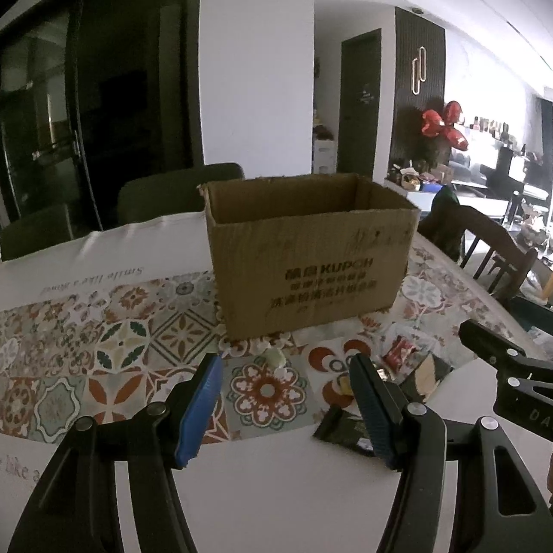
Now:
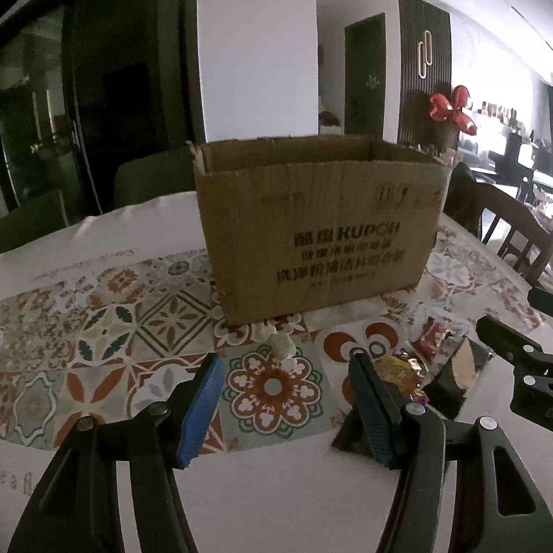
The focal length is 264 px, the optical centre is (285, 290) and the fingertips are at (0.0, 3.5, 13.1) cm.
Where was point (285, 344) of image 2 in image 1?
[277, 357]
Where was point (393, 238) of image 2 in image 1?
[367, 271]
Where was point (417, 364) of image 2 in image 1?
[383, 374]
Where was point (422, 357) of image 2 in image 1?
[389, 368]
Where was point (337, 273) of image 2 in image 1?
[320, 299]
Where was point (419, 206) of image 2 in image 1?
[391, 243]
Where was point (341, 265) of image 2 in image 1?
[323, 293]
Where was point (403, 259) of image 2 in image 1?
[376, 287]
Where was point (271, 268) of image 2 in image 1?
[266, 296]
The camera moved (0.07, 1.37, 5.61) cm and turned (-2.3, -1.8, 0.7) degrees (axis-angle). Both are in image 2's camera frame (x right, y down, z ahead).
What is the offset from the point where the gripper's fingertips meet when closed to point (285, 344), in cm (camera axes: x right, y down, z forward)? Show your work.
Same point in image 1: (277, 357)
Lens distortion: small
Corrected for the turn = (277, 357) rotated by (2.3, 1.8, -0.7) degrees = (286, 346)
Parallax in y = 346 - 344 = 2 px, too small to triangulate
Depth by eye ≈ 22.7 cm
Right of the camera = (x - centre x) · depth / focal length = (285 - 285) · 22.7 / 264 = 0.0 cm
Down from the camera = (y - centre y) · depth / focal length = (344 - 290) · 22.7 / 264 = 4.6 cm
Offset = (right, down, depth) - fingertips = (0.0, 4.6, 22.7) - (0.0, 3.5, 13.1) = (0.0, 1.1, 9.6) cm
Between the fingers? no
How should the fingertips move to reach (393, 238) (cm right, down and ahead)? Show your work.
Same point in image 1: (367, 271)
Lens distortion: too large to triangulate
Depth by eye ≈ 23.2 cm
Right of the camera ≈ 10.2 cm
Down from the camera ≈ -5.0 cm
Offset = (right, down, depth) - fingertips = (10.2, -5.0, 23.2) - (0.0, 3.5, 13.1) = (10.2, -8.5, 10.1) cm
Between the fingers? no
